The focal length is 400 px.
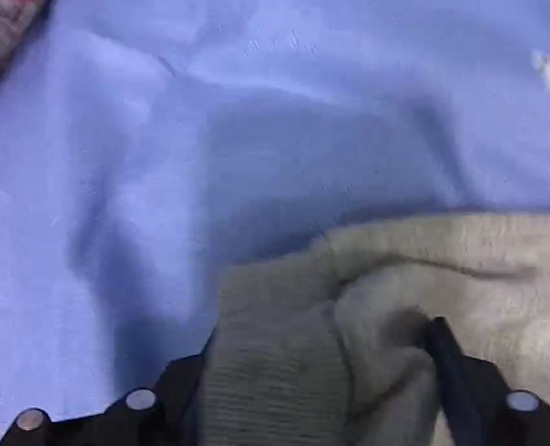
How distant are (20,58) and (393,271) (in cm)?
21.3

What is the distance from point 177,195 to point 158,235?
0.017 m

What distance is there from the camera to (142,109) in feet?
0.524

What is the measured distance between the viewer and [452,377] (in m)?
0.084

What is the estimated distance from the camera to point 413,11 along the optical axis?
16.3cm

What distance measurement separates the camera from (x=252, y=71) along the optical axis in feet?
0.530

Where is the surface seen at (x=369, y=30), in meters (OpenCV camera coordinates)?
(0.040, -0.087, 0.161)

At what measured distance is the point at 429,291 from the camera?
0.382 feet

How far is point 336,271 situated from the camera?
0.125m

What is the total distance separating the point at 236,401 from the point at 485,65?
0.171 metres

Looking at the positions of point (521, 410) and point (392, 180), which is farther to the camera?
point (392, 180)

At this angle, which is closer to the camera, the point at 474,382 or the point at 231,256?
the point at 474,382

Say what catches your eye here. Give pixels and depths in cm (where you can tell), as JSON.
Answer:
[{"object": "ribbed grey band", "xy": [273, 425]}, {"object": "blue bedsheet", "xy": [265, 71], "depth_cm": 16.1}]

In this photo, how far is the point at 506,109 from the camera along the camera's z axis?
150 mm

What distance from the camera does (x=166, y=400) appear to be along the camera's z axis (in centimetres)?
8.1

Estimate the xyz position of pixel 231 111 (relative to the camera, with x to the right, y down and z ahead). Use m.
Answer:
(-0.019, -0.046, 0.159)

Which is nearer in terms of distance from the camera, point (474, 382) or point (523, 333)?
point (474, 382)

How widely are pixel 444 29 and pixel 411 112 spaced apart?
52 mm
